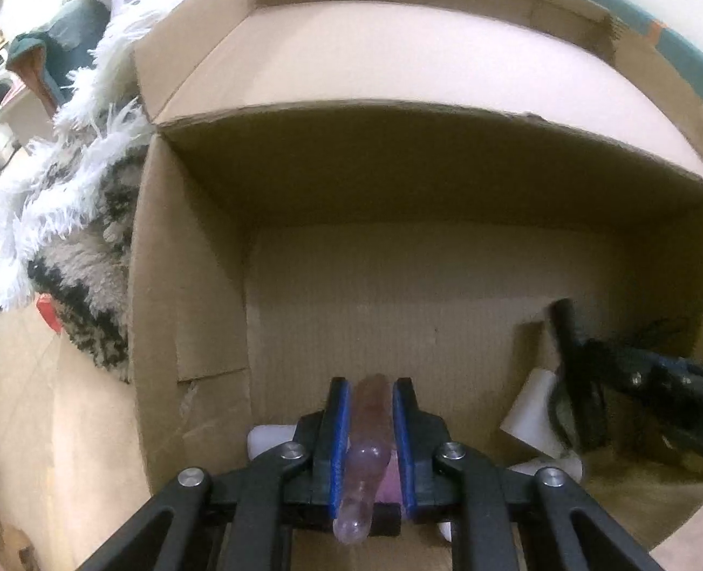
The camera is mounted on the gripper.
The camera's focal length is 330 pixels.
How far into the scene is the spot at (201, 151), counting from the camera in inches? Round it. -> 4 inches
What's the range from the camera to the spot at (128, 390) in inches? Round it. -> 7 inches
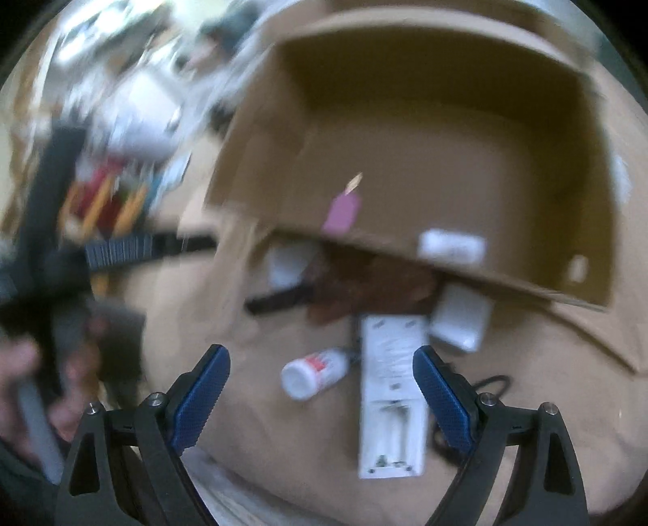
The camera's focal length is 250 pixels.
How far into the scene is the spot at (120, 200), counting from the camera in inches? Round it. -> 49 inches
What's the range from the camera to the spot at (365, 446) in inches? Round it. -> 6 inches
